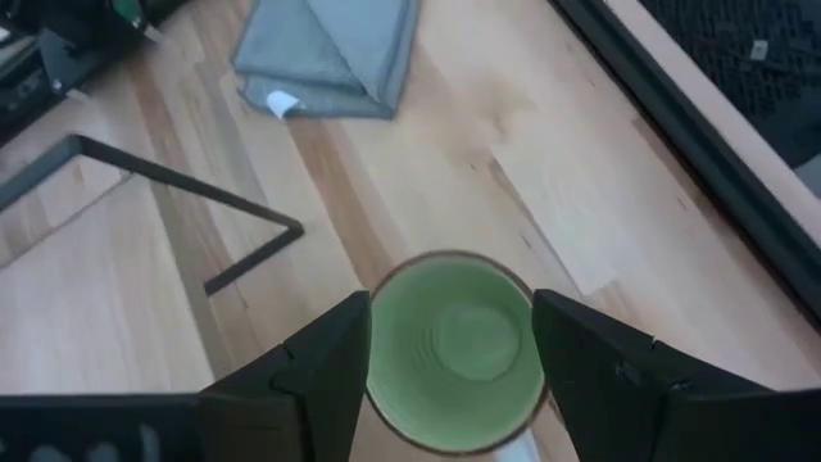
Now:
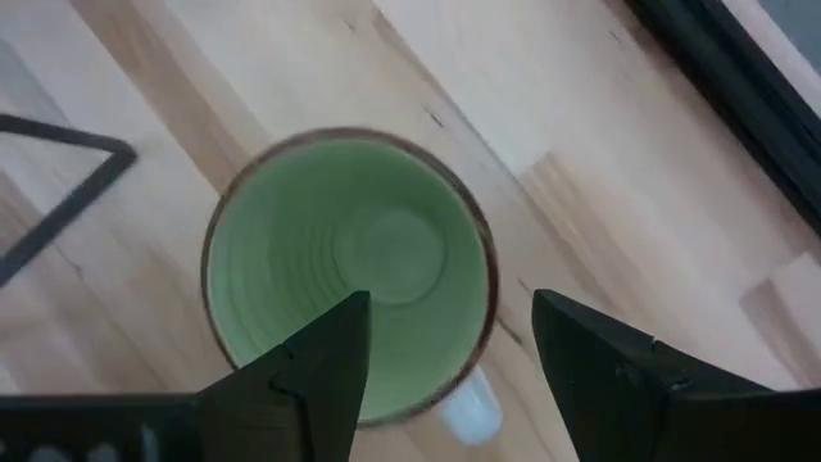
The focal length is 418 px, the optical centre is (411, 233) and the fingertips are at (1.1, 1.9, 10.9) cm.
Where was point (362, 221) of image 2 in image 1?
[460, 313]
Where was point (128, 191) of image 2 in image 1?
[294, 256]
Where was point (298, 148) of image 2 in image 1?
[427, 260]
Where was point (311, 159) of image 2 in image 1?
[434, 268]
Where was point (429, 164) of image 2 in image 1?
[513, 281]
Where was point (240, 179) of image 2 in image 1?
[385, 281]
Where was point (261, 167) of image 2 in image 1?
[400, 273]
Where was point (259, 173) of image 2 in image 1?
[398, 277]
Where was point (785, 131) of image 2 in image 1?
out of view
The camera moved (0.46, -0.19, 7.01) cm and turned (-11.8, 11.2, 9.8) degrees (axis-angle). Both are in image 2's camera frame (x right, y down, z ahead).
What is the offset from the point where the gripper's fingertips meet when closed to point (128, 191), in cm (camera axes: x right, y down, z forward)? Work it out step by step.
In image 1: (294, 256)
Lens distortion: small
Corrected for the turn = (294, 256) rotated by (11.8, -11.2, -9.8) degrees = (197, 197)
Disparity in x = 197 - 128 = 69 px
Pixels from centre = 197 - 411 = -214 px
Depth = (focal length * move right - pixels from centre * move ahead) / disparity = (418 * 0.46 - (-214) * 7.01) / 69 = (192.28 - (-1500.14)) / 69 = 1692.42 / 69 = 24.5 cm
Right of the camera ~ -16.8 cm
Down from the camera ~ -2.5 cm
Offset = (right, down, depth) - fingertips = (-16.8, -2.5, 24.5) - (1.1, 1.9, 10.9) = (-17.9, -4.4, 13.6) cm
Would closing now pinch that exact spot? no
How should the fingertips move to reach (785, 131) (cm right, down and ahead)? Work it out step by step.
In image 1: out of view, so can't triangulate
Depth ~ 19.1 cm
Right of the camera ~ 17.3 cm
Down from the camera ~ -4.7 cm
Offset = (right, down, depth) - fingertips = (17.3, -4.7, 19.1) - (1.1, 1.9, 10.9) = (16.2, -6.6, 8.2) cm
Would closing now pinch that exact spot? no
